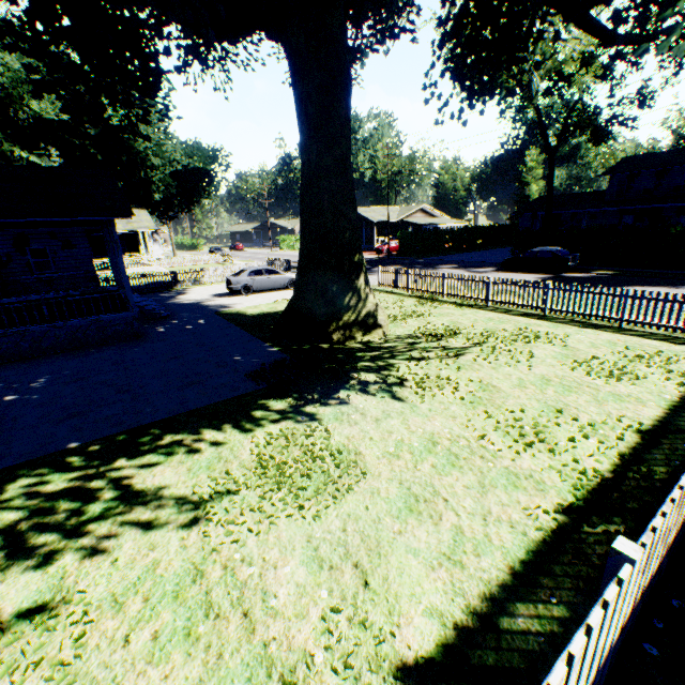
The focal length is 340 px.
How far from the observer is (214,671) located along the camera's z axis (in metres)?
3.04

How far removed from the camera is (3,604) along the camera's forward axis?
3.71 metres

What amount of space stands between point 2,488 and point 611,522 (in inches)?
350

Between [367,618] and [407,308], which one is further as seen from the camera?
[407,308]

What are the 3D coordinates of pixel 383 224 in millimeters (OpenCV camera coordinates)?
(6756, -19391, 56156)

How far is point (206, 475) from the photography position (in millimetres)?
5523

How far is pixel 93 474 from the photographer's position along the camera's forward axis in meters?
5.69

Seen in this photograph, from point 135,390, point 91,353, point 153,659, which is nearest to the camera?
point 153,659

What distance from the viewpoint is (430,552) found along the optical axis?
4031mm

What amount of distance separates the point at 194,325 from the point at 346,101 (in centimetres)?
1027

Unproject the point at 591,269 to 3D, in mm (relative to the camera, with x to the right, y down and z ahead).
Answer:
(17494, -5154, 24078)

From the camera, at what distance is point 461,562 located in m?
3.90

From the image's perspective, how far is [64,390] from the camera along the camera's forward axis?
9008mm

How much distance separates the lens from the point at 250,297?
2081 centimetres

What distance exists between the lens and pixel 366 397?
779 centimetres

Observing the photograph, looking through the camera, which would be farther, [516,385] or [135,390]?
[135,390]

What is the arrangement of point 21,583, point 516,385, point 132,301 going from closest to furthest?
1. point 21,583
2. point 516,385
3. point 132,301

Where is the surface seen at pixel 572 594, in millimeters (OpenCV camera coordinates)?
(2353, 2583, 3510)

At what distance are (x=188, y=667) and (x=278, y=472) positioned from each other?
2595mm

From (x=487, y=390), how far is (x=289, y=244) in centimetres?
6479

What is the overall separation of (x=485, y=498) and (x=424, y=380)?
3.91 m

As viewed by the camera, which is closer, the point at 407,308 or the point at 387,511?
the point at 387,511

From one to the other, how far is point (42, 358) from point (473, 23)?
17.7 metres
